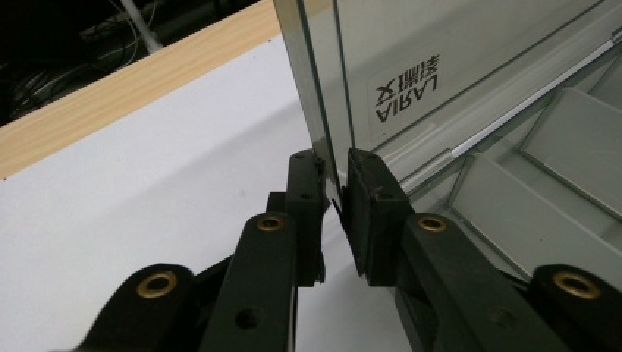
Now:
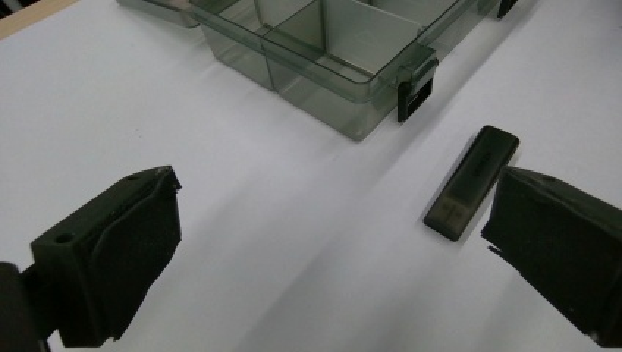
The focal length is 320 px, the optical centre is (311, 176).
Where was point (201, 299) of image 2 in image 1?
out of view
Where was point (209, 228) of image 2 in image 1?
out of view
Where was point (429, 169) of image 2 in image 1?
out of view
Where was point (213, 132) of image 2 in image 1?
out of view
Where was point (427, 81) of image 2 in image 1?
out of view
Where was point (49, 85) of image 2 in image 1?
[128, 243]
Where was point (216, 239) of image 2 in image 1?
out of view
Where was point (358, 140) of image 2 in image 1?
out of view
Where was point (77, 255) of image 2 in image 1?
on the gripper
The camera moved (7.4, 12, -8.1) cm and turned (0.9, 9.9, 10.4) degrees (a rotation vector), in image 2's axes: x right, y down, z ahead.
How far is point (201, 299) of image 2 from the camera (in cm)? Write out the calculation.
Match in image 1: out of view, so can't triangulate
Depth by eye ≈ 13.2 cm
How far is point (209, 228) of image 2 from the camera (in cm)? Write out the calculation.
Match in image 1: out of view, so can't triangulate
Depth by eye ≈ 15.0 cm
